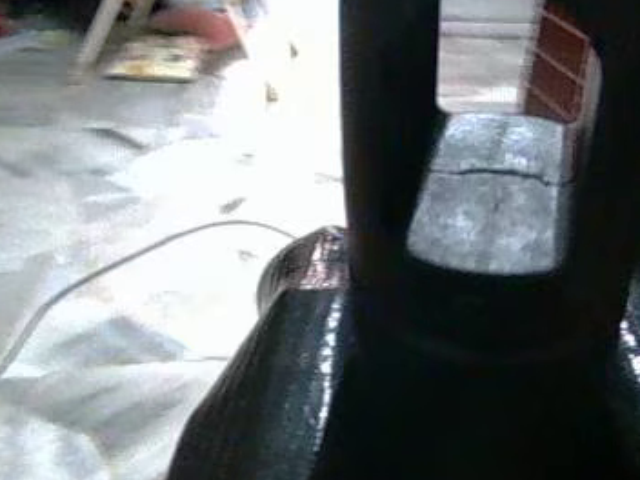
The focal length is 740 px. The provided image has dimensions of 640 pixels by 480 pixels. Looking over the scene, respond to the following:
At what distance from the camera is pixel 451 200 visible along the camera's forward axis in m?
0.067

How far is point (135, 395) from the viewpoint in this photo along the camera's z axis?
1.241 meters

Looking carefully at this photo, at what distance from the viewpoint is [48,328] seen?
137.9cm

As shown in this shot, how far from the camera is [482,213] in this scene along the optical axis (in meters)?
0.065

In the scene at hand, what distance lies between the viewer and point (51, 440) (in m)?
1.157

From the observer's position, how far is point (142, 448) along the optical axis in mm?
1148

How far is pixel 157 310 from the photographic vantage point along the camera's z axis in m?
1.432

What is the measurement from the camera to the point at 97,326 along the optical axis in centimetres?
138.7
